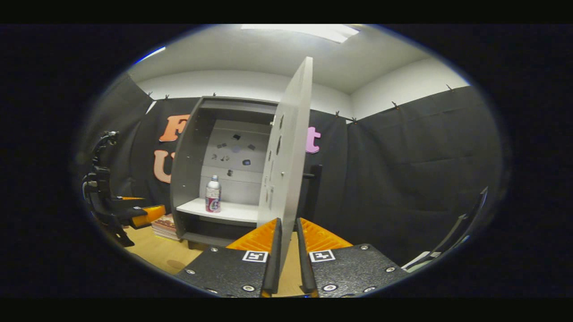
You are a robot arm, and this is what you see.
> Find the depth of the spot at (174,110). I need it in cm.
66.8 cm
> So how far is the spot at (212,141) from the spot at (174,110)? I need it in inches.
20.6 in
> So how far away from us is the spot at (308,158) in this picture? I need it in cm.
100.2 cm
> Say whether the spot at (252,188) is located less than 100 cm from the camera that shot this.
yes
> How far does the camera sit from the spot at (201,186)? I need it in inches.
21.8 in
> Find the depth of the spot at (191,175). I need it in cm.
46.1 cm
